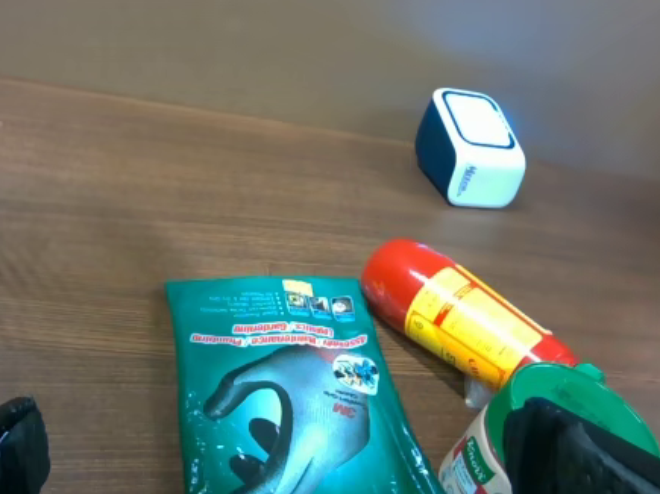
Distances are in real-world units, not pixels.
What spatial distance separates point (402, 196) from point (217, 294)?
27.6 centimetres

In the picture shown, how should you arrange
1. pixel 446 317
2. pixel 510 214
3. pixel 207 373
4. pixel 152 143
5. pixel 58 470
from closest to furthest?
pixel 58 470, pixel 207 373, pixel 446 317, pixel 152 143, pixel 510 214

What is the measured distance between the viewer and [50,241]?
342 millimetres

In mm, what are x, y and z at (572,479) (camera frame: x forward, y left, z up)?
(83, -39, -38)

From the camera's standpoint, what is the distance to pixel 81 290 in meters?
0.31

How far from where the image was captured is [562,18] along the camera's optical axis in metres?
0.60

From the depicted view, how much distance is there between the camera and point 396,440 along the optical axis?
0.27 m

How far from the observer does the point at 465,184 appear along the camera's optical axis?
0.53 metres

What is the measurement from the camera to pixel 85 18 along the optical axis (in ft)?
1.66

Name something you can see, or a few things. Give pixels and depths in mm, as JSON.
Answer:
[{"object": "glove packet", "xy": [298, 400], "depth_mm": 269}]

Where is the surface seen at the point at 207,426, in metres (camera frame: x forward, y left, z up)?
(0.242, 0.062, -0.090)

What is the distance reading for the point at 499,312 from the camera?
30.5cm

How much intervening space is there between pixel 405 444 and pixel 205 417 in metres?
0.11

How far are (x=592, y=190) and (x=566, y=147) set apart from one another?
71mm

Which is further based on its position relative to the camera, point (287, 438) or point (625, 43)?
point (625, 43)

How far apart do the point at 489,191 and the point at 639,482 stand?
502mm

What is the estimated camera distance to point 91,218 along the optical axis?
372 mm

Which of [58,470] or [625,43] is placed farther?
[625,43]
